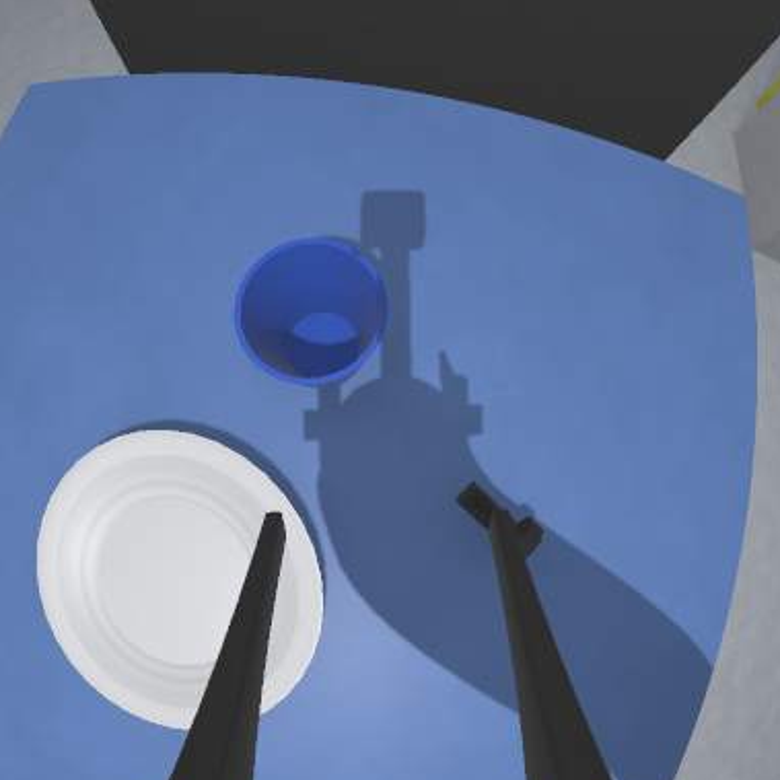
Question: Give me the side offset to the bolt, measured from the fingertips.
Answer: Something like 5.5 cm to the right.

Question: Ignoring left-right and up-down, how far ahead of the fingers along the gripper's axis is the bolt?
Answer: 10.5 cm forward.

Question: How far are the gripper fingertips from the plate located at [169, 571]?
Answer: The gap is 21.2 cm.

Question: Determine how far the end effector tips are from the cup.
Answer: The fingertips are 19.5 cm from the cup.

